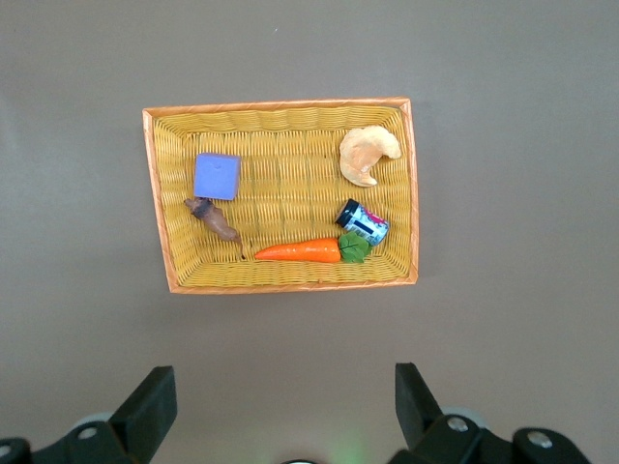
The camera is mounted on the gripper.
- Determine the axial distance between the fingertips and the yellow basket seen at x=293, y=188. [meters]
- About 0.429 meters.
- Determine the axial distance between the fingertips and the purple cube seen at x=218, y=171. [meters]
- About 0.398 meters.
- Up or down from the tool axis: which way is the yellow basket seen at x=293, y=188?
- You'd move up.
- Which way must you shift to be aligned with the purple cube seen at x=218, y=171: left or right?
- Going by the photo, left.
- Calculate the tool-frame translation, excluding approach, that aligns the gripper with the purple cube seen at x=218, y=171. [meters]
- Go 0.122 meters to the left and 0.105 meters up.
